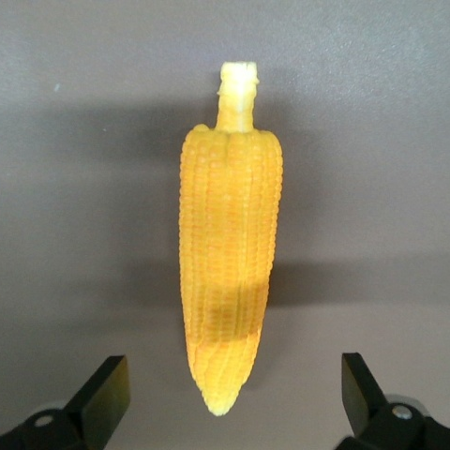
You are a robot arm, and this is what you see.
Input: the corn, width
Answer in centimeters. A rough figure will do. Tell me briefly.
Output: 5cm wide.
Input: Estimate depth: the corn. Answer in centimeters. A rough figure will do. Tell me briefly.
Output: Roughly 17cm from the viewpoint.
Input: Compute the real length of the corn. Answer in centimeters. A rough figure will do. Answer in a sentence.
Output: I make the corn about 20cm.
